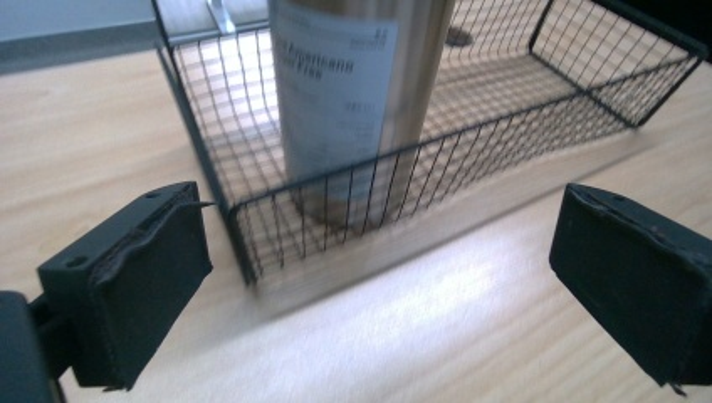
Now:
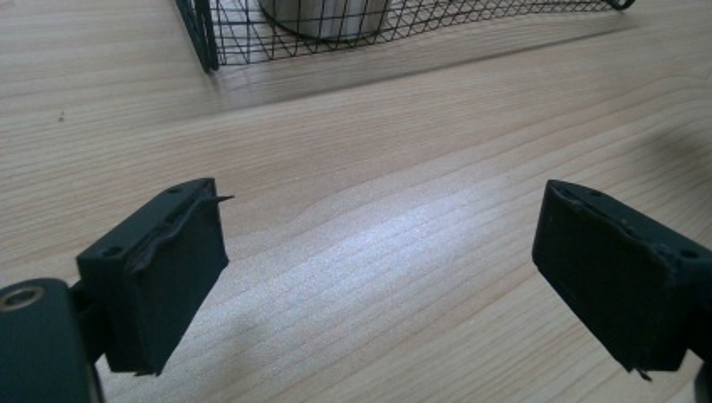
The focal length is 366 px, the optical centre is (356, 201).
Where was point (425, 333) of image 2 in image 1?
out of view
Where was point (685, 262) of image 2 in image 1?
on the gripper
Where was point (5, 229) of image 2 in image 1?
out of view
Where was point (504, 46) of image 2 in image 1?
[521, 195]
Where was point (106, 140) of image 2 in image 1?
[164, 370]
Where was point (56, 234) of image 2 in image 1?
out of view
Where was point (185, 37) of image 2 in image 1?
[227, 239]
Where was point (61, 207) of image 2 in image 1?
out of view
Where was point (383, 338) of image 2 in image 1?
out of view
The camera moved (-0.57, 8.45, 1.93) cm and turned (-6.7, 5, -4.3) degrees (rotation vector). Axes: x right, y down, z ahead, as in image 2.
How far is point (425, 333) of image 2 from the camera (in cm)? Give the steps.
In image 1: out of view, so can't triangulate
Estimated depth ≈ 14.6 cm
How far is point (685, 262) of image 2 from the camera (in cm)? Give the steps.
In image 1: it moves with the camera, so can't triangulate
Estimated depth ≈ 5.8 cm
